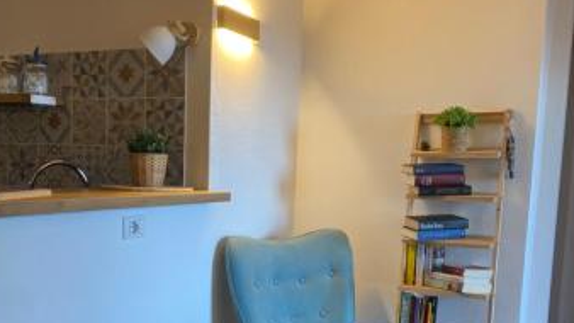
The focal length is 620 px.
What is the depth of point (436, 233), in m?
2.641
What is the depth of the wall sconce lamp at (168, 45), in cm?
231.8
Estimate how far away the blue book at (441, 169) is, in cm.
267.2
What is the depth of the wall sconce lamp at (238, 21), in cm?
249.4
